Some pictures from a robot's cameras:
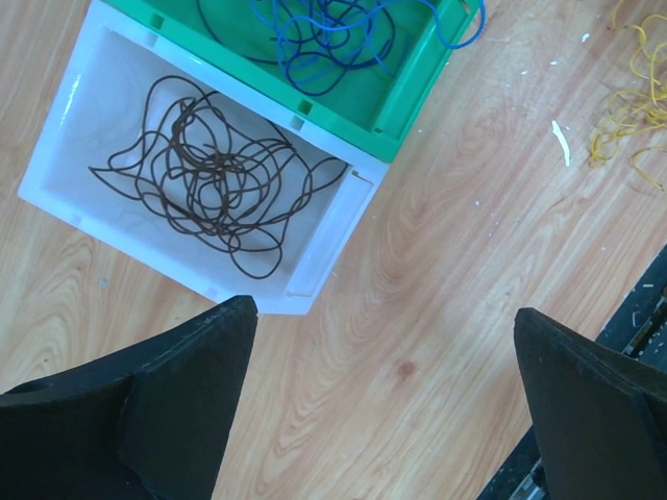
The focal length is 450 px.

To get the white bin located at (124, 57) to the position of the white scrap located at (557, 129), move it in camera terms 28 centimetres to the right, 3 centimetres down and 6 centimetres forward.
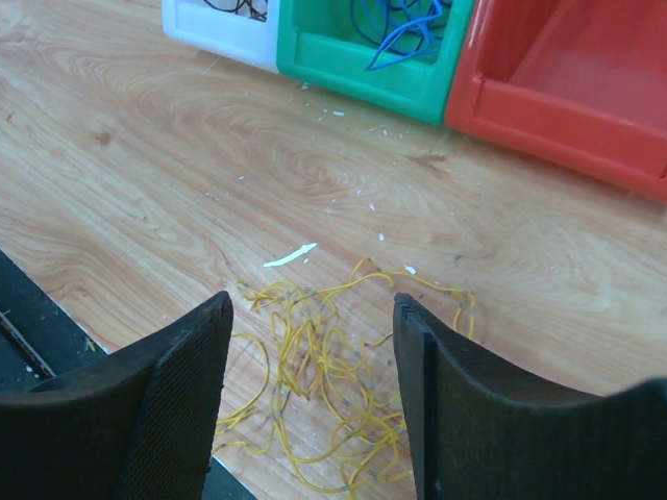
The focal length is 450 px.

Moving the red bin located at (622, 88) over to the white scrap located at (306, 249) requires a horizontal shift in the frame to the left.
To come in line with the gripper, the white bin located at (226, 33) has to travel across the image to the right.
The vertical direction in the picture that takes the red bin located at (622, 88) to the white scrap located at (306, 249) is down.
